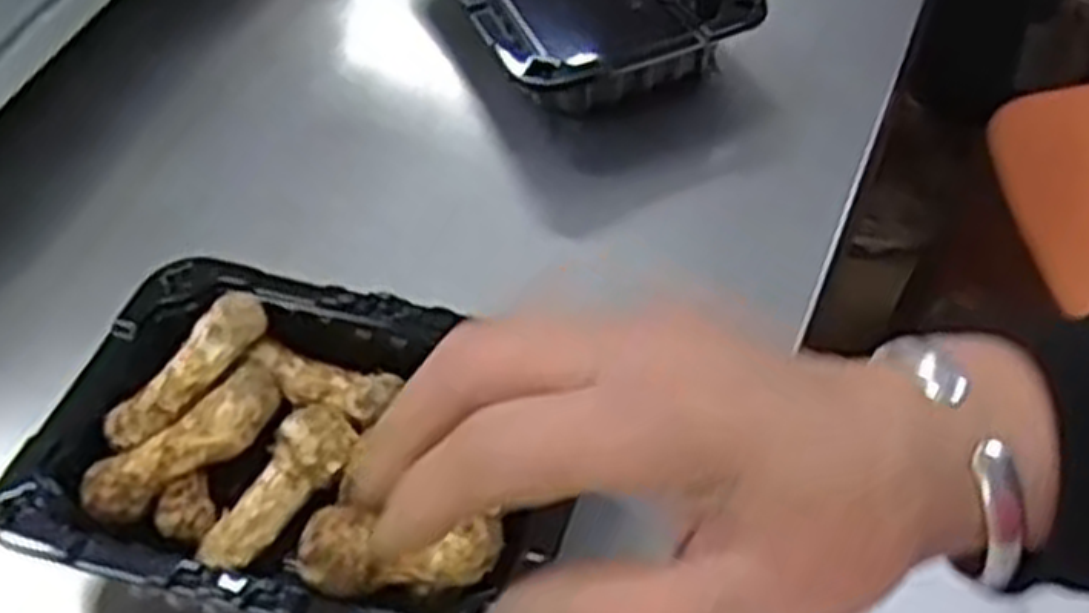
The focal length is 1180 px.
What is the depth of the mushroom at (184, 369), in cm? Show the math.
Endpoints: (257, 299), (113, 449)
Actual size ≈ 7.6 cm
Apparent size = √((257 − 113)² + (449 − 299)²) = 208 px
Depth = focal length × actual size ÷ apparent size = 1180 × 7.6 ÷ 208 = 43.1 cm
